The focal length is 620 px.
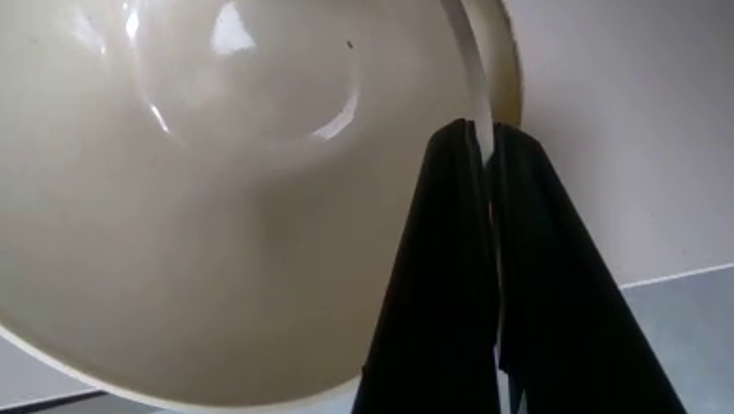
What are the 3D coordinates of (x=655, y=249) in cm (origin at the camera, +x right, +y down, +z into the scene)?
(9.0, 1.3, 18.4)

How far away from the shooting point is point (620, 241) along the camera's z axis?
187mm

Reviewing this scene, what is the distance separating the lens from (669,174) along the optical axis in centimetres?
18.0

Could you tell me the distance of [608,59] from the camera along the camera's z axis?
0.186 m

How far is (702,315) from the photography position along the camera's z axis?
1.781 ft

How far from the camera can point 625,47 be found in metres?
0.183

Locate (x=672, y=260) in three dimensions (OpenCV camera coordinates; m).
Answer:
(0.095, 0.017, 0.183)

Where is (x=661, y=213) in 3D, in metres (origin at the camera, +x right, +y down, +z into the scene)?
(0.091, 0.002, 0.182)

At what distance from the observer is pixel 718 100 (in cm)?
17.2

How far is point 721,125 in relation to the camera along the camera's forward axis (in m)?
0.173

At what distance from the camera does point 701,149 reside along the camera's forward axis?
175 millimetres

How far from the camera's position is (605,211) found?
18.8 cm
